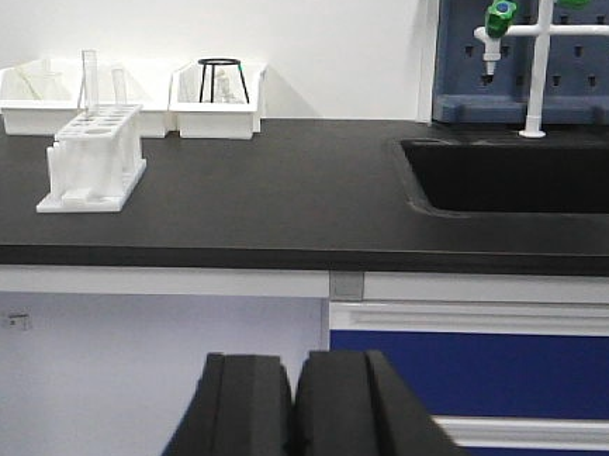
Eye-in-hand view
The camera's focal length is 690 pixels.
- the surface at [277, 156] to the surface at [467, 52] dist (m): 0.5
- the surface at [82, 86] to the surface at [464, 28] dist (m): 0.7
- the surface at [132, 224] to the surface at [277, 330] dist (m): 0.5
- the surface at [277, 330] depth (from camera) (m): 1.2
- camera range to the surface at [467, 52] (m): 1.4
